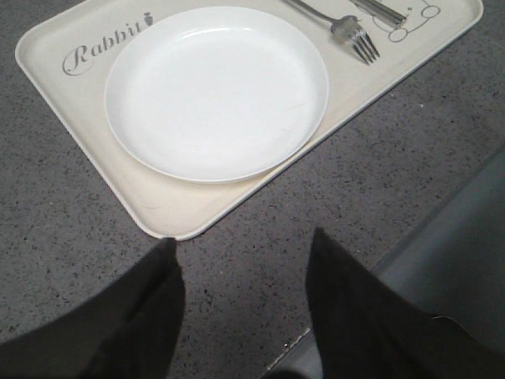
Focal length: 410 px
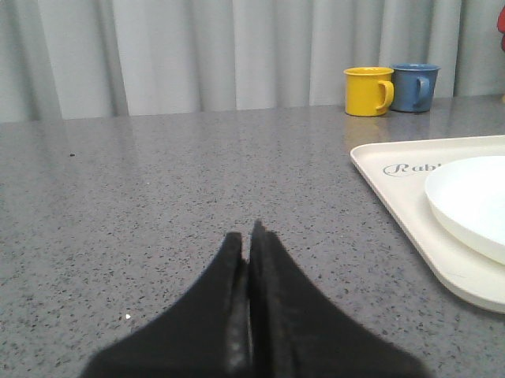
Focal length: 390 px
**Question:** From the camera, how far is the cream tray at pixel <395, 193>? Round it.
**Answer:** 35 centimeters

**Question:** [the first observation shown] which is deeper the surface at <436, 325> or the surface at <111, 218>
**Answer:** The surface at <111, 218>

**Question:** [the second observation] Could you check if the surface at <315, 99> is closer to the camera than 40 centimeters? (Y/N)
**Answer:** N

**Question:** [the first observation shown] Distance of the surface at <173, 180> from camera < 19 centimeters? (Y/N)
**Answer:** N

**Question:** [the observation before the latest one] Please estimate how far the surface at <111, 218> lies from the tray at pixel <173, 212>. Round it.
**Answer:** 5 centimeters

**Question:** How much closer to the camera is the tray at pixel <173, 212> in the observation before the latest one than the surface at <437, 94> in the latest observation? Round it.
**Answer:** 40 centimeters

